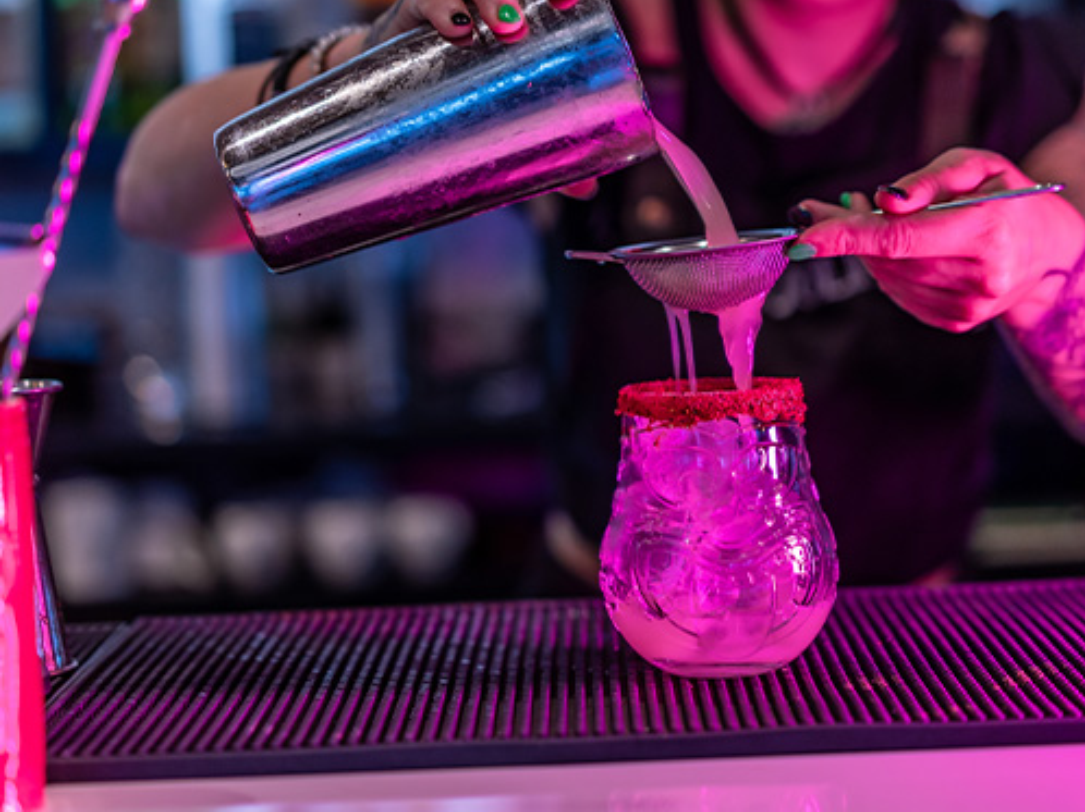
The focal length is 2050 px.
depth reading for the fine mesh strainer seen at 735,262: 34 in
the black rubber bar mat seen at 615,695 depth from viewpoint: 33 in
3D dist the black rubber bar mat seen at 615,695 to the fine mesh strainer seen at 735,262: 7 in
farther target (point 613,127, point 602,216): point 602,216
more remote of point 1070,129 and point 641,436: point 1070,129
